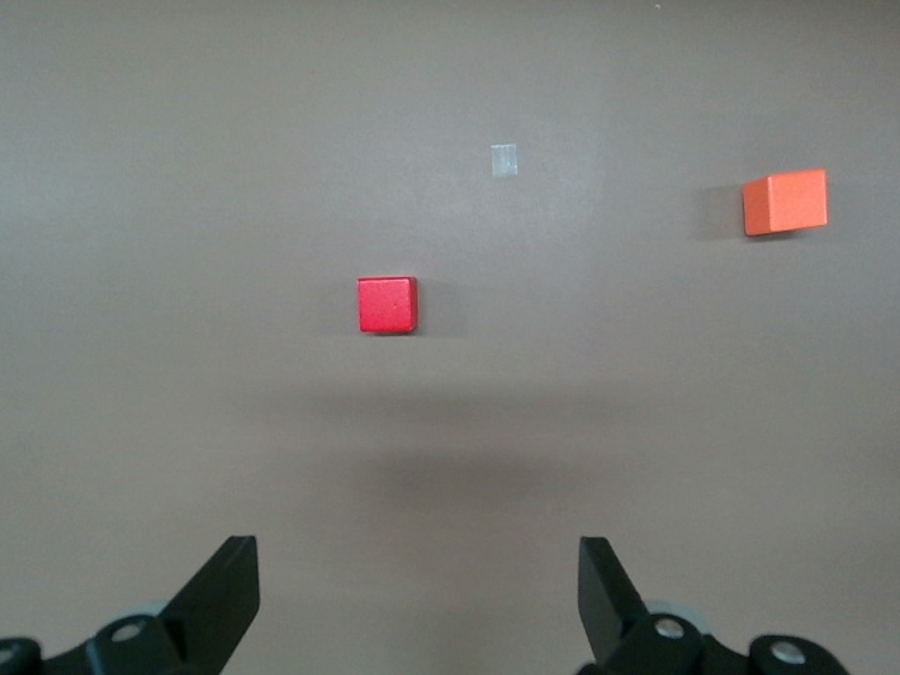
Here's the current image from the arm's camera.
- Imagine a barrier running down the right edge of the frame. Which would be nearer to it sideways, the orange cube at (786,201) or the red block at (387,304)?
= the orange cube
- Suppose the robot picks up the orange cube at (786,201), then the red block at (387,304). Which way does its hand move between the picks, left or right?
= left
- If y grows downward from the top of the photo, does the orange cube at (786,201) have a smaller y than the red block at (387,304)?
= yes
